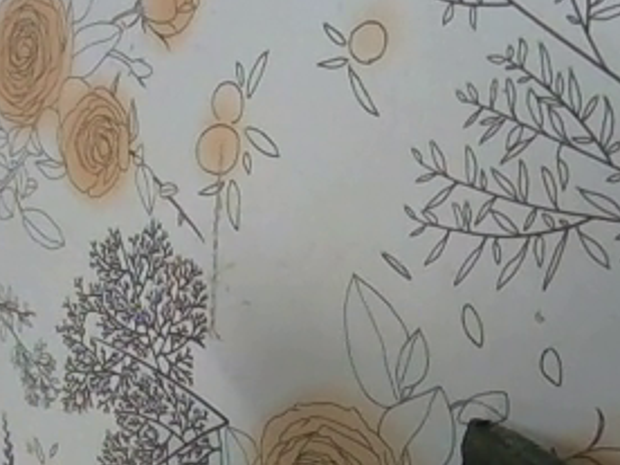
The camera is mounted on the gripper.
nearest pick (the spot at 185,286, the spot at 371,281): the spot at 371,281
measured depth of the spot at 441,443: 16 centimeters
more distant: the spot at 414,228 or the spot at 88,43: the spot at 88,43
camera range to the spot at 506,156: 15 centimeters
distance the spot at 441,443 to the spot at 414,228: 4 centimeters
